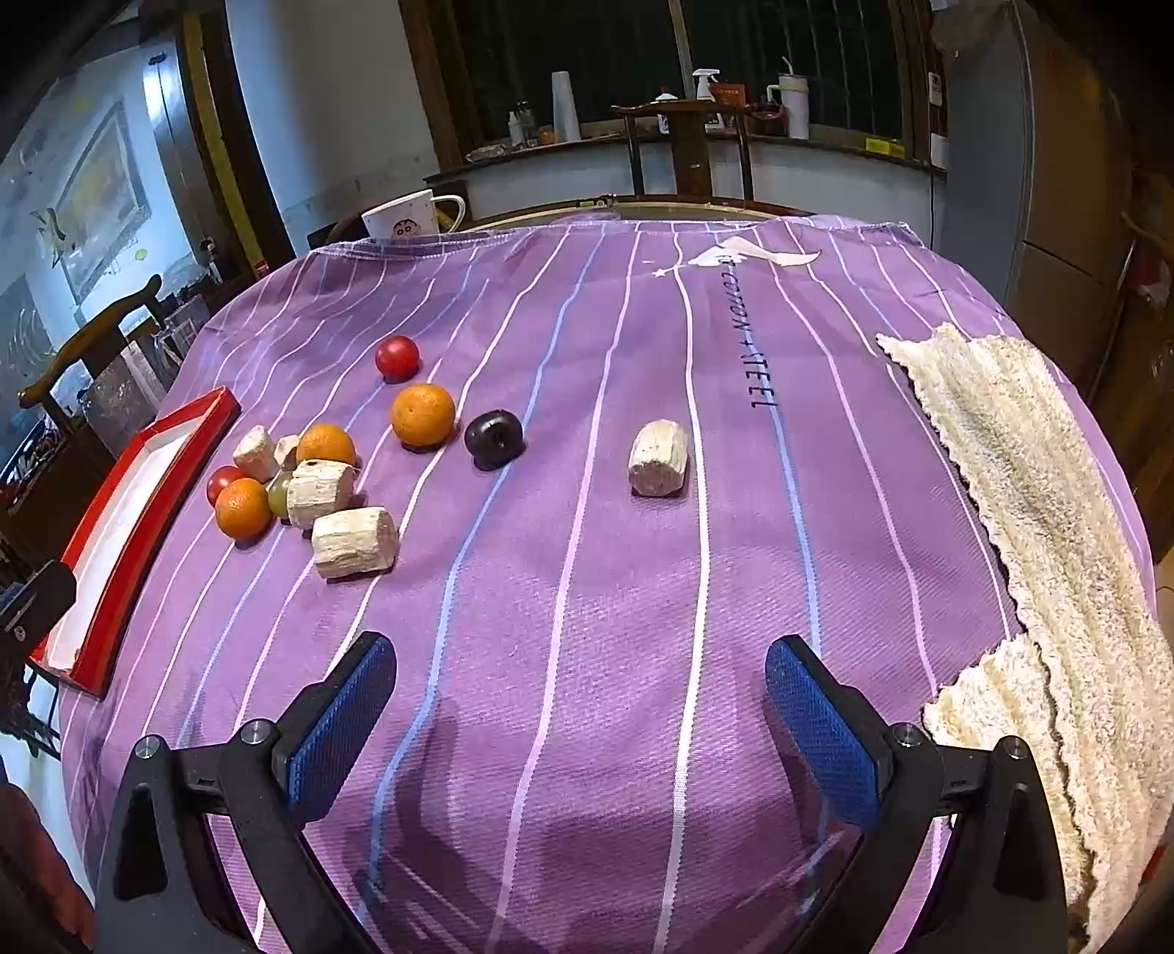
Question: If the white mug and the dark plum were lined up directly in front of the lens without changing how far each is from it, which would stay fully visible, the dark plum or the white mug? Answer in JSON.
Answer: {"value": "the dark plum"}

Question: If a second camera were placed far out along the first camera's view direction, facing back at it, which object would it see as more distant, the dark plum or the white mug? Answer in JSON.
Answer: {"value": "the dark plum"}

